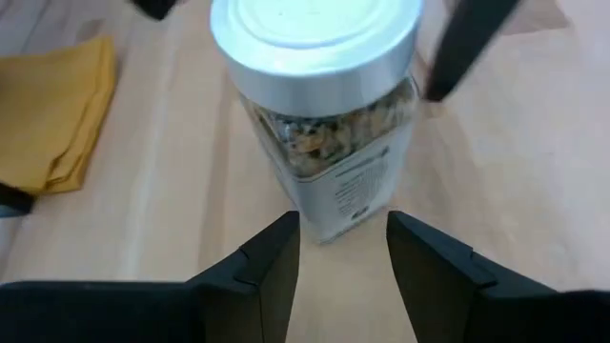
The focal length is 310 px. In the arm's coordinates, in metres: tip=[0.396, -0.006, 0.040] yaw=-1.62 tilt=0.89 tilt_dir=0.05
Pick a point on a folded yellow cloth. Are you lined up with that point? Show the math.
Folded yellow cloth: at (57, 113)
Where the gripper would land if it went straight down: (336, 228)
Offset right in the picture ≈ -0.176 m
Offset up in the picture ≈ 0.095 m
Picture right, in the arm's axes = (cos(yaw), sin(yaw)) = (cos(-1.62), sin(-1.62)) = (-0.049, -0.999)
Picture up, in the arm's axes = (-sin(yaw), cos(yaw)) = (0.999, -0.049)
Move = offset right * picture right + offset up * picture up = -0.176 * (-0.049, -0.999) + 0.095 * (0.999, -0.049) = (0.104, 0.171) m
New position = tip + move = (0.396, -0.006) + (0.104, 0.171) = (0.500, 0.165) m
Distance to move = sqrt(0.104^2 + 0.171^2) = 0.200 m
Lined up (within 0.02 m)? 0.200 >= 0.02, so no
